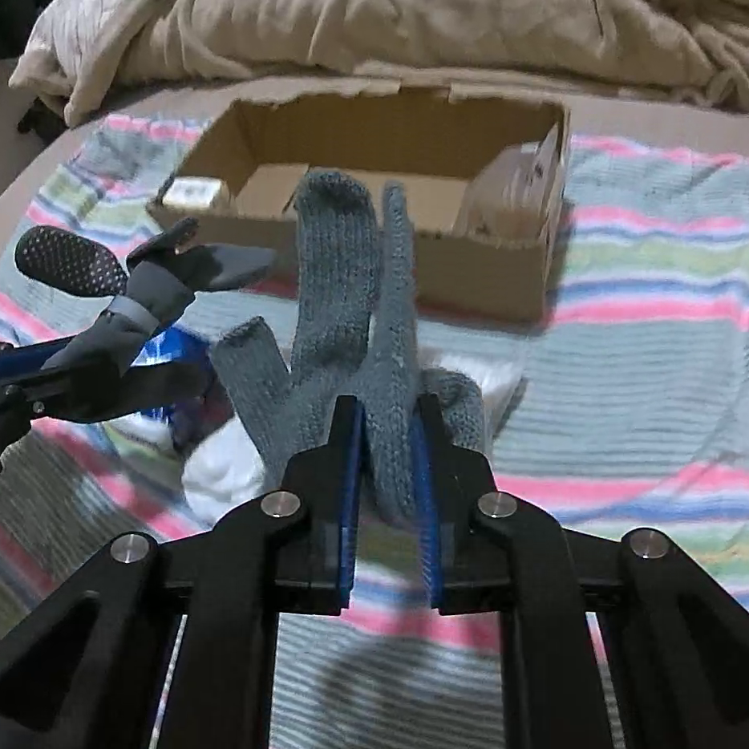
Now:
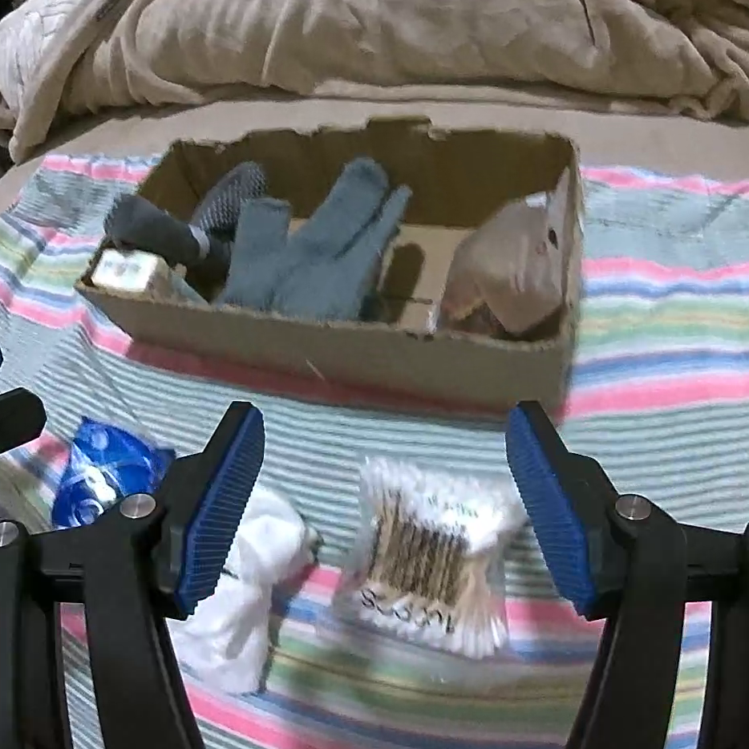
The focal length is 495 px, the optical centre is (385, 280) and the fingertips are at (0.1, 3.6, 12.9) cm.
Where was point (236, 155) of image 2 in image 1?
[289, 113]
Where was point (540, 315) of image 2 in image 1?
[523, 223]
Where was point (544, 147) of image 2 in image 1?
[540, 110]
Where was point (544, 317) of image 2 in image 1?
[526, 225]
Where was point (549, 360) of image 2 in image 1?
[532, 269]
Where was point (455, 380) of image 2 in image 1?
[455, 285]
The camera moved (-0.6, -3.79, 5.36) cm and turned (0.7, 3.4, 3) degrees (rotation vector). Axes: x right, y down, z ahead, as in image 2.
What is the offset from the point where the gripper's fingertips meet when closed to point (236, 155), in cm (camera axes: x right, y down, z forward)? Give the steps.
Same point in image 1: (289, 113)
Lens distortion: too large to triangulate
Depth ≈ 30.0 cm
Right of the camera ≈ -9.5 cm
Down from the camera ≈ -8.0 cm
Offset = (right, down, depth) − fingertips = (-9.5, -8.0, 30.0) − (0.1, 3.6, 12.9) = (-9.6, -11.6, 17.1) cm
Between the fingers? no
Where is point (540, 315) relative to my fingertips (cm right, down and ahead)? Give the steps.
Same point in image 1: (523, 223)
Lens distortion: small
Corrected for the turn = (523, 223) rotated by (-0.7, -3.4, -3) degrees = (489, 224)
Parallax in y = 224 − 315 = -91 px
Pixels from centre = 224 − 280 = -56 px
Depth = (focal length × move down − pixels from centre × move ahead) ÷ parallax = (495 × (-3.79) − (-56) × 5.36) ÷ (-91) = (-1876.05 − (-300.16)) ÷ (-91) = -1575.89 ÷ (-91) = 17.3 cm
Right of the camera ≈ 5.6 cm
Down from the camera ≈ 1.3 cm
Offset = (right, down, depth) − fingertips = (5.6, 1.3, 17.3) − (0.1, 3.6, 12.9) = (5.5, -2.3, 4.4) cm
Between the fingers? no
